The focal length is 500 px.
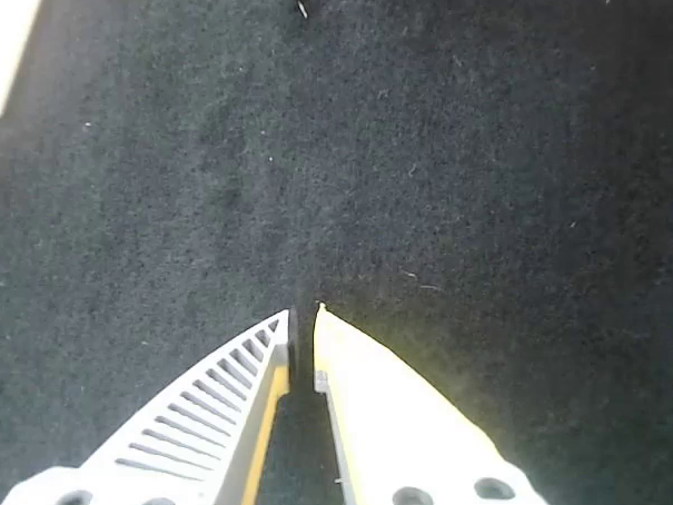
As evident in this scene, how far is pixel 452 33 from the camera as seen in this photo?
0.143 meters

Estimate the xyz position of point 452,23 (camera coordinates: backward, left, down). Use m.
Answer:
(-0.144, -0.032, -0.064)

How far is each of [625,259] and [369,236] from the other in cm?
6.7

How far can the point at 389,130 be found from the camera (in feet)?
0.462

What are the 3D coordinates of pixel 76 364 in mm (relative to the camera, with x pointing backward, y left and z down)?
(-136, 71, 31)

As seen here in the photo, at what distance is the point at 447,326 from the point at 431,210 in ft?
0.103

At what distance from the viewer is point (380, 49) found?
143 mm

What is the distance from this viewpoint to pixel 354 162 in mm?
140

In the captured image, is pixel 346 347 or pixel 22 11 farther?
pixel 22 11

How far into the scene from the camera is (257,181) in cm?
14.0

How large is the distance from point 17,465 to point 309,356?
0.280 feet

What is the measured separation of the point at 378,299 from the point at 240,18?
89 mm

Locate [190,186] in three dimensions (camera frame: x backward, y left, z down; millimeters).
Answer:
(-140, 41, -19)

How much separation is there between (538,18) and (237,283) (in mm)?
111

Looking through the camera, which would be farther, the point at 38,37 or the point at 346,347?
the point at 38,37

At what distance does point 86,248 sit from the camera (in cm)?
13.9

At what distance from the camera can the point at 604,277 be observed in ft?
0.447

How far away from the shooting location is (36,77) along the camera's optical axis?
0.470 ft

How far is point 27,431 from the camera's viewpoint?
135 mm

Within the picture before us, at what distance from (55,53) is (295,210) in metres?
0.084

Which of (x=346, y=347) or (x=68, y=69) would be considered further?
(x=68, y=69)
